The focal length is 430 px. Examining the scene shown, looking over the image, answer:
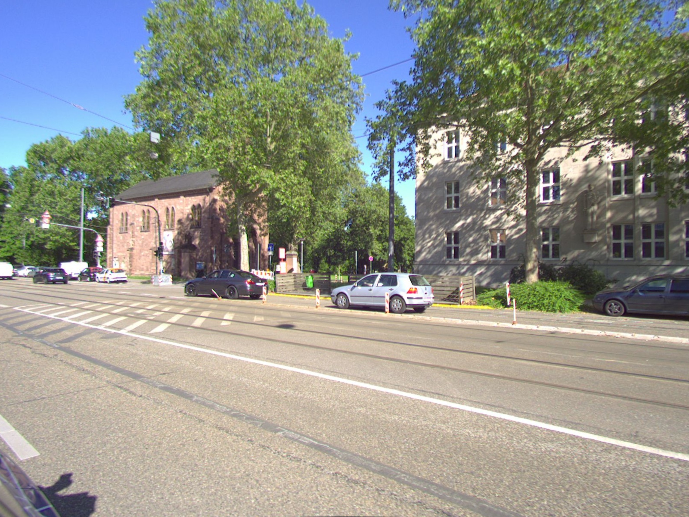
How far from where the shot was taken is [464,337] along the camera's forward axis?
10.2 metres

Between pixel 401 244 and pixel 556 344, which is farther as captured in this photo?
pixel 401 244

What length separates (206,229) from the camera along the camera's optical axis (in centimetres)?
4552

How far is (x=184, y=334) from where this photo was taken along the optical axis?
10665 mm

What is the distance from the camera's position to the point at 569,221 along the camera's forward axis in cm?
2537

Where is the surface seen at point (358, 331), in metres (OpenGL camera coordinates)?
(0.36, -1.84, -11.18)

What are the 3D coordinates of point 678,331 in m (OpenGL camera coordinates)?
(9.74, -2.06, -12.43)

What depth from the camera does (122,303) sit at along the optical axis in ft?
66.7

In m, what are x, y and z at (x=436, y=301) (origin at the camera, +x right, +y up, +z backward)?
(3.14, -1.45, -14.72)

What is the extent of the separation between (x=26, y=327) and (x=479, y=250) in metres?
24.8

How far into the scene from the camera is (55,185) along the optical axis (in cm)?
6392

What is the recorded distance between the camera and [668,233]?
2245cm

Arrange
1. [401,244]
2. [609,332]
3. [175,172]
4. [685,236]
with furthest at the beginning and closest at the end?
[175,172] → [401,244] → [685,236] → [609,332]

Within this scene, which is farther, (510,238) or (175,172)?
(175,172)

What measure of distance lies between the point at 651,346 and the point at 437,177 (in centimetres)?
2319

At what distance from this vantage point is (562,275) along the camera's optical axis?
894 inches

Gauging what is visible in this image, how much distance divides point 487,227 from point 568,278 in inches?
290

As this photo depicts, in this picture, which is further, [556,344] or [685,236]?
[685,236]

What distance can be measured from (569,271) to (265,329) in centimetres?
2066

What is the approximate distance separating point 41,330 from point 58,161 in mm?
64691

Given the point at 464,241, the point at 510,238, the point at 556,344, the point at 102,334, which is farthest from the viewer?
the point at 464,241

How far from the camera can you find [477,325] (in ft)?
42.7

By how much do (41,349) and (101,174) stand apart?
201 feet
